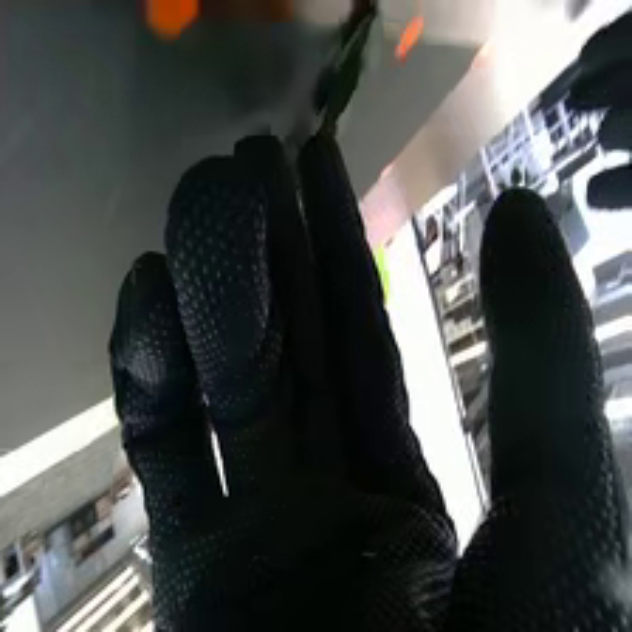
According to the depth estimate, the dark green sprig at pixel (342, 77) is 14.3 cm from the camera.
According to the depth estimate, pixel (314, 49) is 12.3 cm from the camera.
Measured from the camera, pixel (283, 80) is 12.6 cm away.
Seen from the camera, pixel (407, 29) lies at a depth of 15.1 cm.
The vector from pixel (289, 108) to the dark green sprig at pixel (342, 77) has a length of 2.6 cm.
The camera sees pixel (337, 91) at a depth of 14.6 cm.
